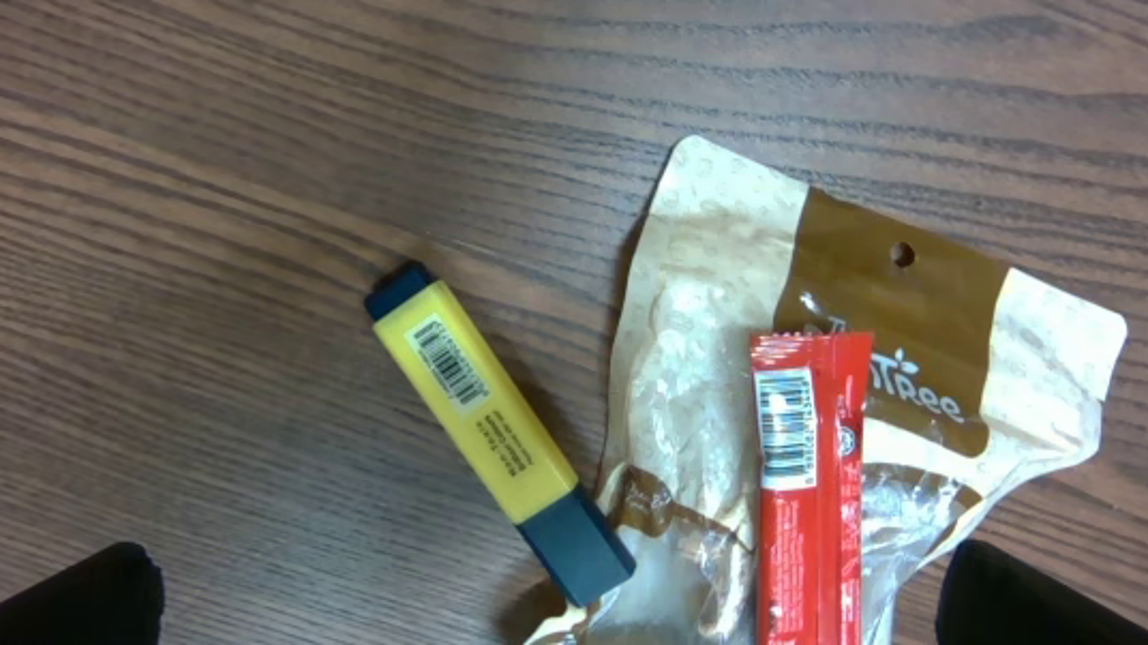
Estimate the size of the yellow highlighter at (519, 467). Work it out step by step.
Physical size ≈ 11.6 cm
Edges: (390, 277), (605, 592)
Size in pixels = √((605 − 390)² + (592 − 277)²) = 381 px
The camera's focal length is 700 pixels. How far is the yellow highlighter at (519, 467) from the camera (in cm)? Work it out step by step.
Depth = focal length × physical size / size in pixels = 700 × 11.6 / 381 = 21.3 cm
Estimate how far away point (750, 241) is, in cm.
20.5
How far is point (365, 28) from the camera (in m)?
0.202
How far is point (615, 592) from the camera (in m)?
0.220
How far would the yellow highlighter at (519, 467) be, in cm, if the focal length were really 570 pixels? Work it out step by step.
Depth = focal length × physical size / size in pixels = 570 × 11.6 / 381 = 17.4 cm
